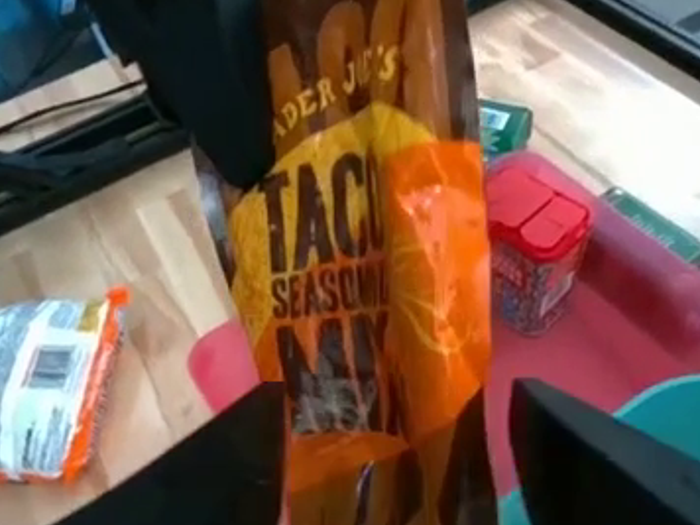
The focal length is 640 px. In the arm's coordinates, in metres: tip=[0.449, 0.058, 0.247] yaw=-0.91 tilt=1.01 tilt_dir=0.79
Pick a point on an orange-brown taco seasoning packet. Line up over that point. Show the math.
Orange-brown taco seasoning packet: at (364, 291)
Where the gripper would land: (414, 417)
Error right in the image ≈ -0.005 m
Error up in the image ≈ 0.014 m
Image right, in the arm's axes = (cos(yaw), sin(yaw)) = (cos(-0.91), sin(-0.91)) = (0.614, -0.790)
Image up, in the arm's axes = (-sin(yaw), cos(yaw)) = (0.790, 0.614)
Move = error right × image right + error up × image up = -0.005 × (0.614, -0.790) + 0.014 × (0.790, 0.614) = (0.008, 0.013) m
New position = tip + move = (0.449, 0.058) + (0.008, 0.013) = (0.457, 0.071) m
Distance to move = √(0.008² + 0.013²) = 0.015 m
Lined up to begin with (within 0.02 m)? 0.015 < 0.02, so yes
